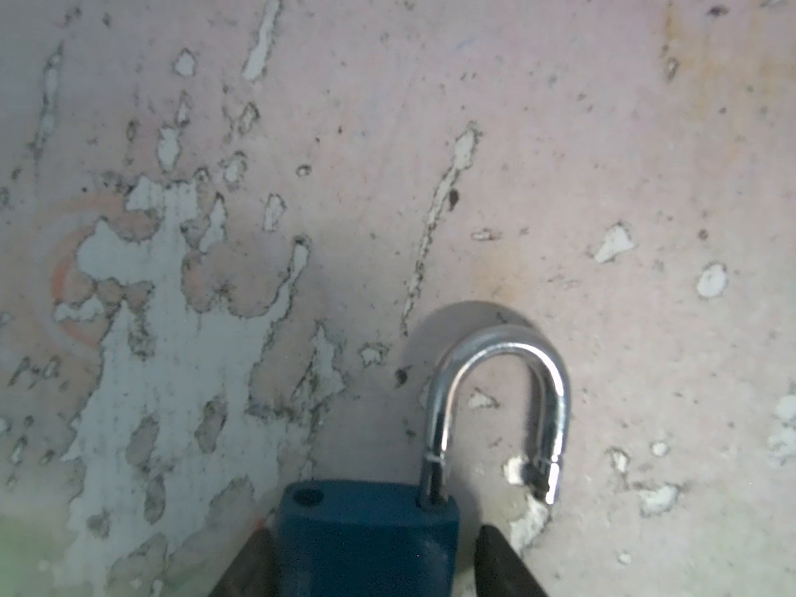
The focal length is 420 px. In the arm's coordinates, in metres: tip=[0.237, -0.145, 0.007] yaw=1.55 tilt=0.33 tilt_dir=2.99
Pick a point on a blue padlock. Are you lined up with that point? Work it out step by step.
Blue padlock: at (368, 557)
Spot straight below the gripper: (369, 548)
Offset right in the image ≈ 0.000 m
Offset up in the image ≈ 0.006 m, ignoring height (the point only appears below the landing spot because of the viewpoint)
Image right, in the arm's axes = (cos(yaw), sin(yaw)) = (cos(1.55), sin(1.55)) = (0.021, 1.000)
Image up, in the arm's axes = (-sin(yaw), cos(yaw)) = (-1.000, 0.021)
Move = offset right × image right + offset up × image up = 0.000 × (0.021, 1.000) + 0.006 × (-1.000, 0.021) = (-0.006, 0.000) m
New position = tip + move = (0.237, -0.145) + (-0.006, 0.000) = (0.231, -0.145) m
Distance to move = √((-0.006)² + 0.000²) = 0.006 m
Lined up (within 0.02 m)? 0.006 < 0.02, so yes
